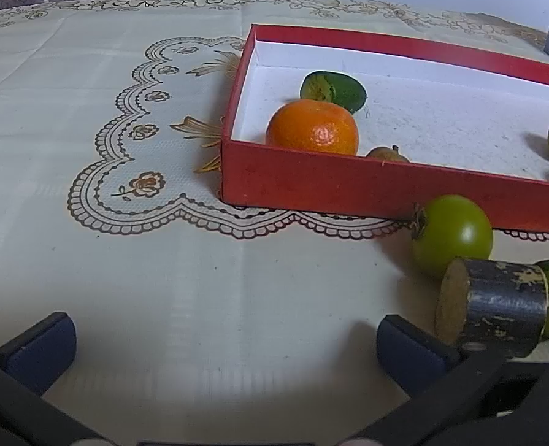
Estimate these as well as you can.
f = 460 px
Is there a green tomato-like fruit in view?
Yes.
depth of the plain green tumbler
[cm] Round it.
I can't find the plain green tumbler in this picture.
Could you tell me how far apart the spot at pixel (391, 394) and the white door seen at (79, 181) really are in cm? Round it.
There isn't a white door in this view.
